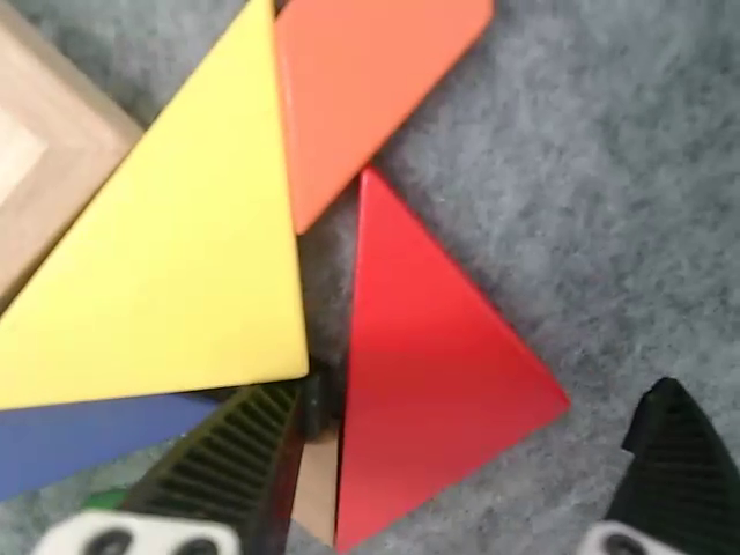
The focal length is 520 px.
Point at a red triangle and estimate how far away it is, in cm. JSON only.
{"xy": [428, 348], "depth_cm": 10.9}
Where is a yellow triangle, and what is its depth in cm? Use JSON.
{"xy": [186, 266], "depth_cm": 9.8}
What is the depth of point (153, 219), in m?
0.094
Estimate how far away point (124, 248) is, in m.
0.096
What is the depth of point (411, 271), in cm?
10.2
